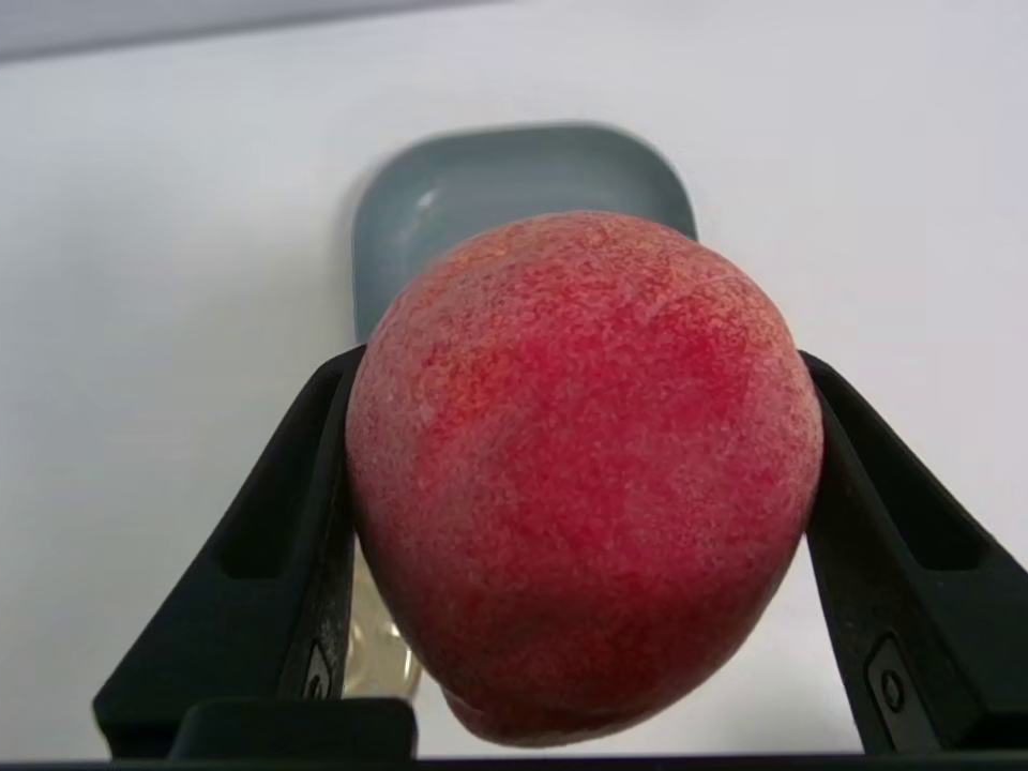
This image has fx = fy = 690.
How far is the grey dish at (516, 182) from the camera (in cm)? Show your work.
True span ~ 13.0 cm
Edge pixels: (352, 254), (663, 157)
Apparent span = sqrt((663 - 352)**2 + (254 - 157)**2) = 326 px
Distance from the camera = focal length * true span / apparent span = 690 * 13.0 / 326 = 27.5 cm
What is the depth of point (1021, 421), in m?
0.280
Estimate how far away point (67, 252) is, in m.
0.295
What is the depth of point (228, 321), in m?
0.289
